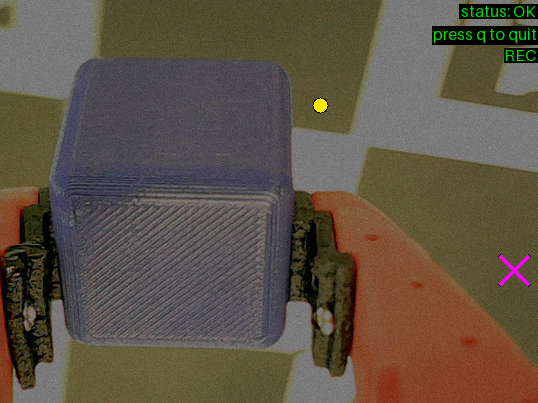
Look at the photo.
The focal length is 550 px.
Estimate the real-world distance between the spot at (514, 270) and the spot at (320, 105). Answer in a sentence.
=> In the real scene, the spot at (514, 270) and the spot at (320, 105) are separated by 155mm, point to point.
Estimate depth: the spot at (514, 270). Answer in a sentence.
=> Along the camera's viewing axis, the spot at (514, 270) is 324mm out.
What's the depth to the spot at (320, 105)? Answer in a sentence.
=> Measured from the camera, the spot at (320, 105) is 285mm away.
